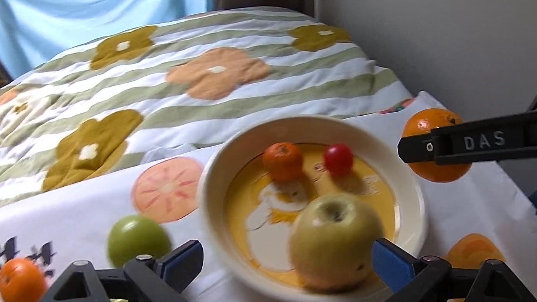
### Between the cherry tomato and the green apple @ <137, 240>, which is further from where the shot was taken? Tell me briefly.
the cherry tomato

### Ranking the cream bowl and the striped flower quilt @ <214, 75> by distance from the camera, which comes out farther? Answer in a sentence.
The striped flower quilt, it's more distant.

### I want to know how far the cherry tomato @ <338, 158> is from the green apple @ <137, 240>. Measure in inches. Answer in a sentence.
The distance is about 7.6 in.

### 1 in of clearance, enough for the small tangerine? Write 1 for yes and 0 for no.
0

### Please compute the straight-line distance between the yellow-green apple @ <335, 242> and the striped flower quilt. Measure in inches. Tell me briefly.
~27.1 in

